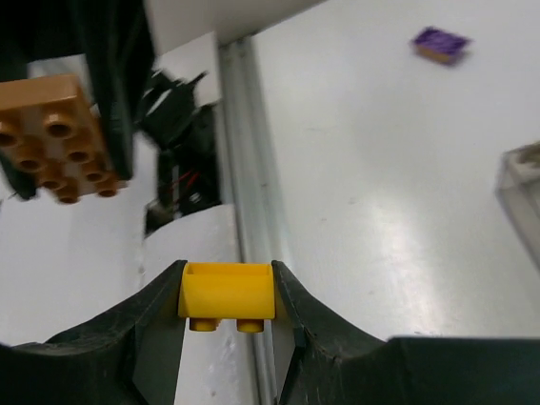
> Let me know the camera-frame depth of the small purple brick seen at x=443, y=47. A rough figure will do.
47 cm
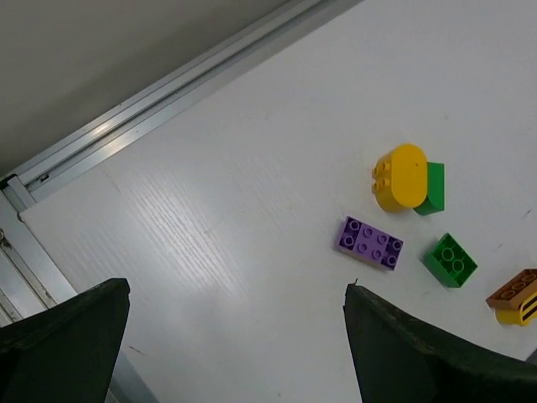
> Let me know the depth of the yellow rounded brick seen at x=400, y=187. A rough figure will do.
38 cm
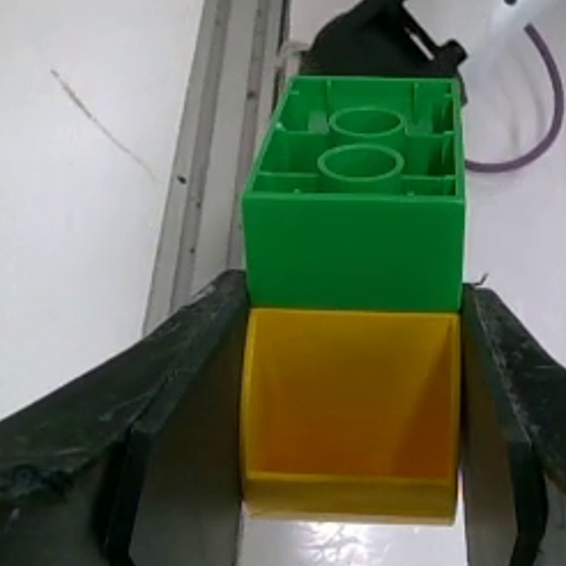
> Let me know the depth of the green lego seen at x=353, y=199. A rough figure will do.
13 cm
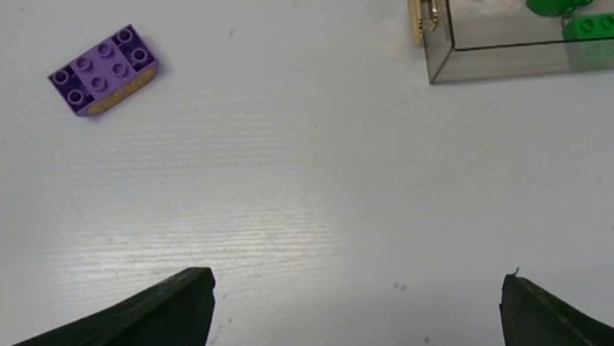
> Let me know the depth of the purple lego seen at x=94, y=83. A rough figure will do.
34 cm
